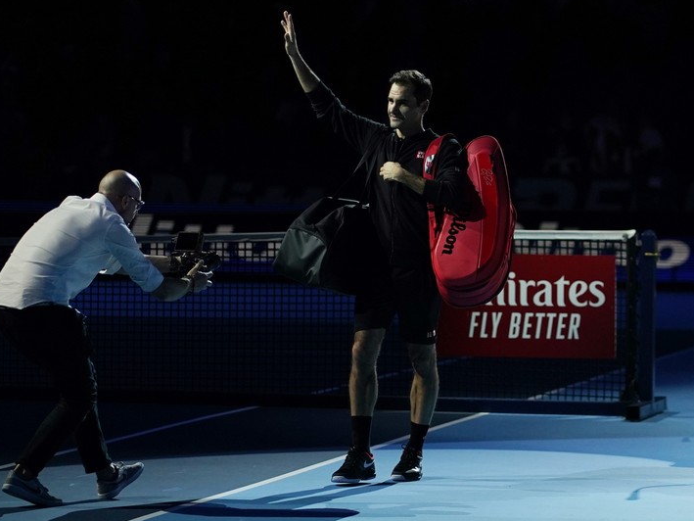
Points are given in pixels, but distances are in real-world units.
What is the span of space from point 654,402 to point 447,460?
264 cm

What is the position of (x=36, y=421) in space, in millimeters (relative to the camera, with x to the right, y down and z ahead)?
(-2080, 1081, 12502)

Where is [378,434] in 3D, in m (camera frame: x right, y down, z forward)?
(0.20, 1.11, 11.82)

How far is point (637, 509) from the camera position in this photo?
8.86 metres

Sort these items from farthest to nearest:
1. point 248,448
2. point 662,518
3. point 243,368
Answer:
point 243,368 > point 248,448 > point 662,518

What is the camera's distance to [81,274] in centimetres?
886

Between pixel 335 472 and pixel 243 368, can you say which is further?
pixel 243 368

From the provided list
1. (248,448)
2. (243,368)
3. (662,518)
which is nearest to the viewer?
(662,518)

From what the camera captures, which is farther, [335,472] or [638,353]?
[638,353]

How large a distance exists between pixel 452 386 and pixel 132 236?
616cm

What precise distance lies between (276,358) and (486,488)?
7.31m

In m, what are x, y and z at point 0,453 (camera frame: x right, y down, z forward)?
(-2.05, 1.14, 11.03)

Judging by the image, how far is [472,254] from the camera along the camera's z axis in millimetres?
9523

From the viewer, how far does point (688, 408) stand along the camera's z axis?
13088 millimetres

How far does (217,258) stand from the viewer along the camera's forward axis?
31.0ft

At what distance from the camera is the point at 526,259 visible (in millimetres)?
12762

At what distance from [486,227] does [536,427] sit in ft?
9.50

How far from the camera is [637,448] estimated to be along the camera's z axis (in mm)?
11118

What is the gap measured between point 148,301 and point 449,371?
329 inches

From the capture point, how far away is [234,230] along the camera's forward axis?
26.2m

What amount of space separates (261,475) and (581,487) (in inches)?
69.2

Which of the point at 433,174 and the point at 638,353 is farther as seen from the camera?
the point at 638,353

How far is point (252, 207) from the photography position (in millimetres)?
26177
